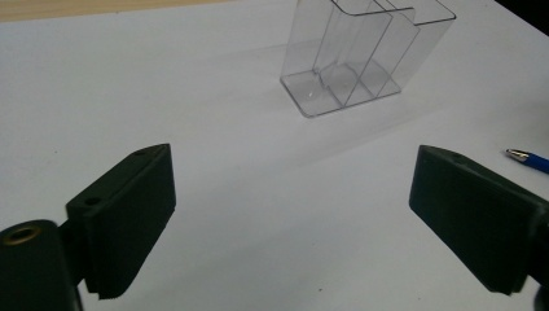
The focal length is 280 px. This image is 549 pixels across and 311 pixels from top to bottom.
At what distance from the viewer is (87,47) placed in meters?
0.27

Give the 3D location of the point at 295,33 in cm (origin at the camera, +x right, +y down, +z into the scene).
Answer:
(1.8, -10.4, 23.8)

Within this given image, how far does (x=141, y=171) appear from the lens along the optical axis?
0.258ft

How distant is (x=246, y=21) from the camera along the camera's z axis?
1.088 ft

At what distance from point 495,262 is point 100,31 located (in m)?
0.35

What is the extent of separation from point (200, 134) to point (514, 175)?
29.3 cm

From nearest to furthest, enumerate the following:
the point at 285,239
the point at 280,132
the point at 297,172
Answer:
the point at 285,239 < the point at 297,172 < the point at 280,132

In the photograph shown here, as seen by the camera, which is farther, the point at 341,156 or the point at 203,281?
the point at 341,156

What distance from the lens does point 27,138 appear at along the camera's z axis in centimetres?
20.6

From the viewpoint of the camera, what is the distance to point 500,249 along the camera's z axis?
0.07 metres

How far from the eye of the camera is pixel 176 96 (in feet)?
0.82

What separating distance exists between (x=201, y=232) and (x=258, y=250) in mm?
40

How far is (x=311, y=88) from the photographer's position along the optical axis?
0.26m

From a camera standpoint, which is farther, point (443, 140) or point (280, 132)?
point (443, 140)

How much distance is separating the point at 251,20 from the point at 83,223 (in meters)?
0.33

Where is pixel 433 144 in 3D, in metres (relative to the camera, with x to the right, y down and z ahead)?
(0.152, -0.011, 0.269)

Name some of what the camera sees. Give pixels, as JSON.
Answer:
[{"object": "clear holder", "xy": [363, 55]}]

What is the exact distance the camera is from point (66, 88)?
0.774ft
